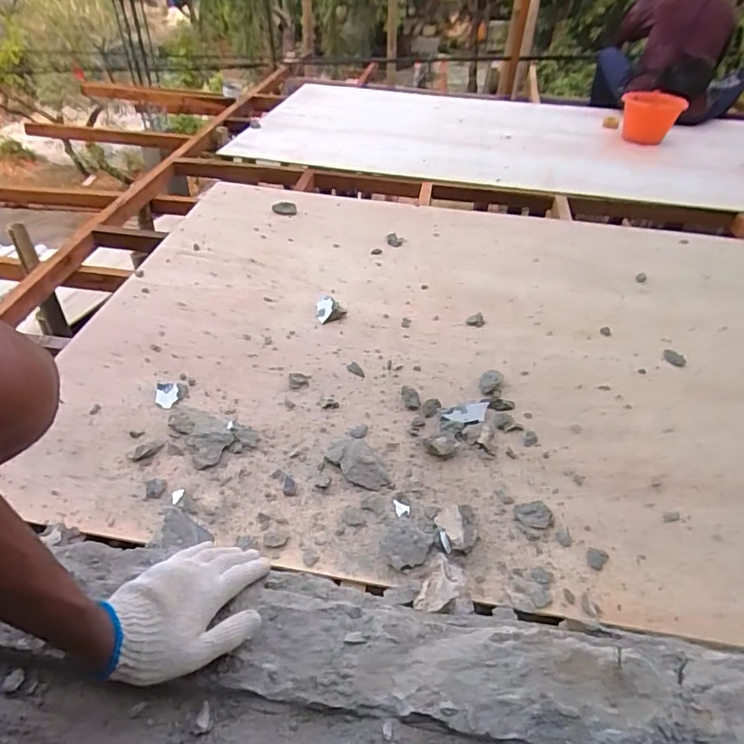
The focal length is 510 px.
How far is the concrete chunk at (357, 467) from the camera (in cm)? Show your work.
Edges: (338, 441), (388, 487)
True span ≈ 11.5 cm
Apparent span = √((388 - 338)² + (487 - 441)²) = 68 px
Depth = focal length · true span / apparent span = 510 · 11.5 / 68 = 86.2 cm
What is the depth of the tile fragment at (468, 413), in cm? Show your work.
Edges: (442, 417), (487, 410)
True span ≈ 8.3 cm
Apparent span = √((487 - 442)² + (417 - 410)²) = 46 px
Depth = focal length · true span / apparent span = 510 · 8.3 / 46 = 92.0 cm
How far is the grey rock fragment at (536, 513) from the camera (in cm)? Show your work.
Edges: (513, 515), (553, 515)
True span ≈ 6.3 cm
Apparent span = 553 - 513 = 40 px
Depth = focal length · true span / apparent span = 510 · 6.3 / 40 = 80.3 cm
